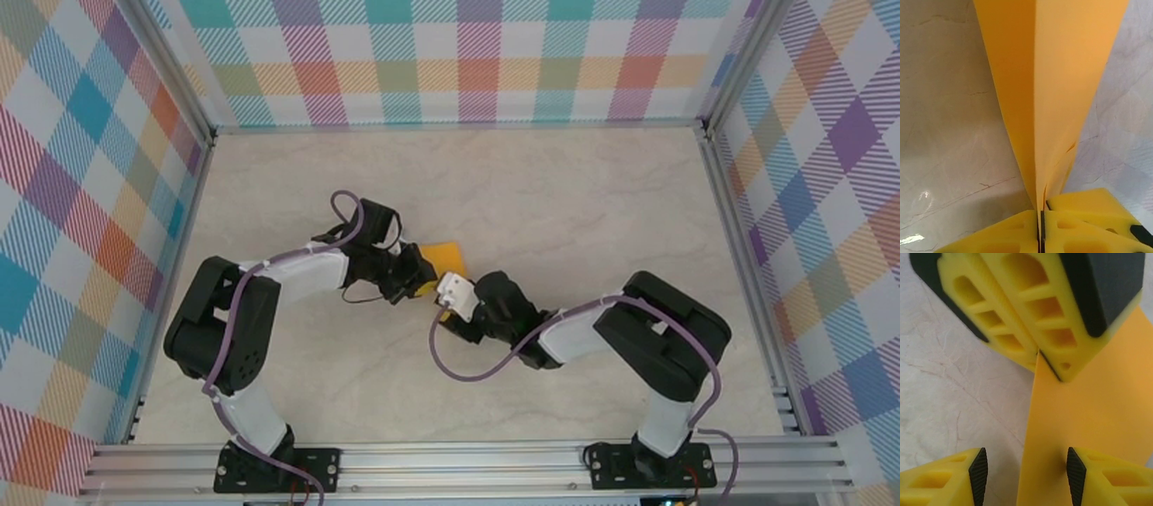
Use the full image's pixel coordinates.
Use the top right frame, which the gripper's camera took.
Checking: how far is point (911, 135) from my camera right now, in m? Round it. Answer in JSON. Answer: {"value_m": 0.10}
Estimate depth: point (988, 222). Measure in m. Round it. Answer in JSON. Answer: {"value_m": 0.15}
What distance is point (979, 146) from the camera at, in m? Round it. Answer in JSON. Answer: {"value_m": 0.12}
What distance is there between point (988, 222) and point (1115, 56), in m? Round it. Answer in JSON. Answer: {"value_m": 0.13}
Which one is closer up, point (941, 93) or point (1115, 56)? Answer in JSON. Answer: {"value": "point (941, 93)"}
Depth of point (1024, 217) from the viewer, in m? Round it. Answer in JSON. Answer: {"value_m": 0.08}
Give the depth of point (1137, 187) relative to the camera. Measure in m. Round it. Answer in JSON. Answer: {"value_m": 0.34}
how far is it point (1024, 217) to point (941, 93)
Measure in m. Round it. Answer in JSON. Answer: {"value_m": 0.05}
